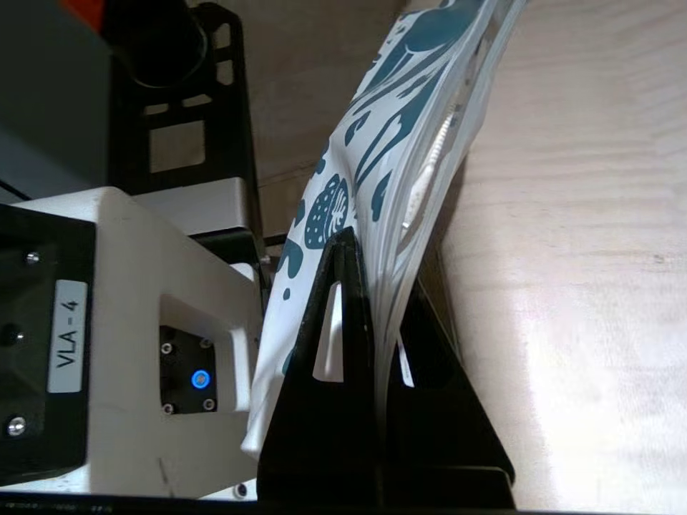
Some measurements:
Which one is closer up, pixel [491, 243] or pixel [354, 66]?
pixel [491, 243]
does the camera sit more than 10 inches from pixel [11, 395]
True or false?
false
I want to know how far pixel [668, 211] is from the camera.
about 10.7 inches
Where along the depth axis is pixel [89, 317], counting from the camera?
about 6.5 inches
Along the viewing direction, how far away is pixel [643, 141]?
about 11.3 inches
